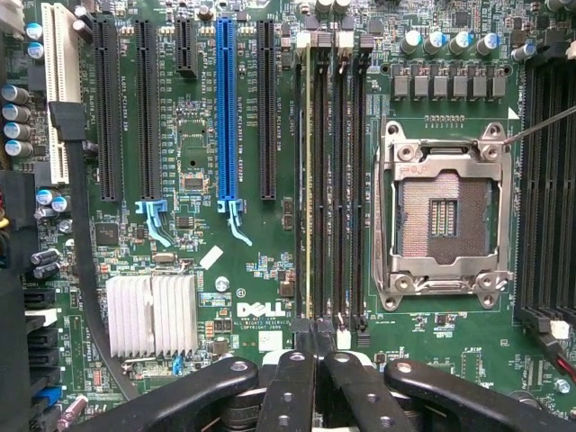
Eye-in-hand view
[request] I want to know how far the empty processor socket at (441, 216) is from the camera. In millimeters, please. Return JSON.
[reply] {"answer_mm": 192}
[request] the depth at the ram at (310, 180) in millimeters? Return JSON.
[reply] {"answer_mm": 189}
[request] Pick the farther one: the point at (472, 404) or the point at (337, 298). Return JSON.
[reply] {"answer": "point at (337, 298)"}
